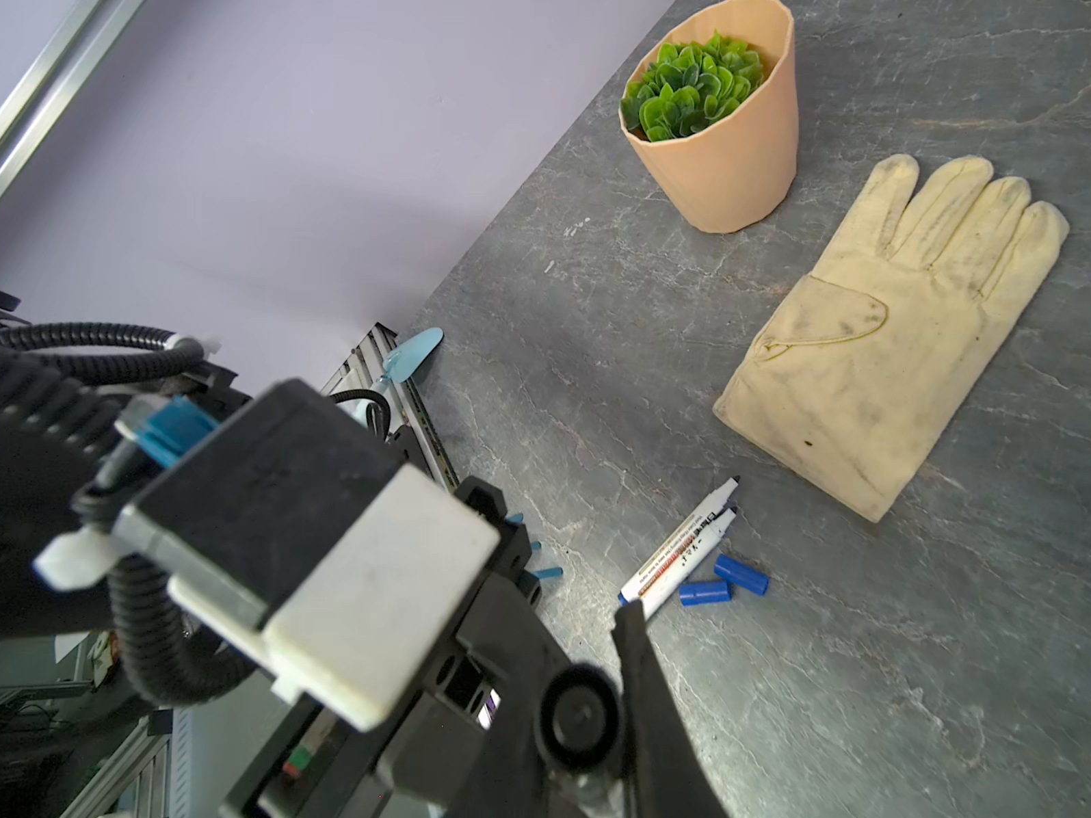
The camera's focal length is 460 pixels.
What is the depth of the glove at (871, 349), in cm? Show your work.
Actual size ≈ 23.8 cm
Edge pixels: (792, 468), (992, 171)
Size in the image = √((992 − 792)² + (468 − 171)²) = 358 px
Distance = focal length × actual size / size in the image = 460 × 23.8 / 358 = 30.6 cm
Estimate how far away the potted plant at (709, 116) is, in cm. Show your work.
Actual size ≈ 13.5 cm
Edge pixels: (620, 121), (796, 113)
Size in the image = √((796 − 620)² + (121 − 113)²) = 176 px
Distance = focal length × actual size / size in the image = 460 × 13.5 / 176 = 35.3 cm
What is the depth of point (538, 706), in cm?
7.1
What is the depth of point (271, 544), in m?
0.066
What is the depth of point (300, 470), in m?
0.071
